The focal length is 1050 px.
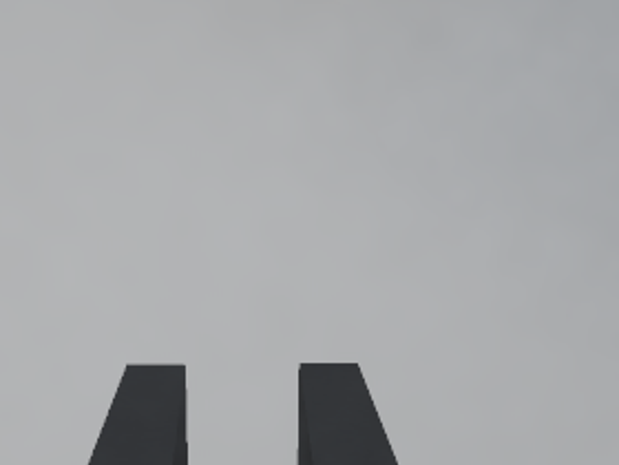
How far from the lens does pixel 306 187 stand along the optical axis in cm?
29.9

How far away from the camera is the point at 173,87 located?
291mm

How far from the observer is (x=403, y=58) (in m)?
0.299

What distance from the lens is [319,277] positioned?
302mm

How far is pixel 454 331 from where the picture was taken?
0.310 meters

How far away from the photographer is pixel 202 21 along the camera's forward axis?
0.290m
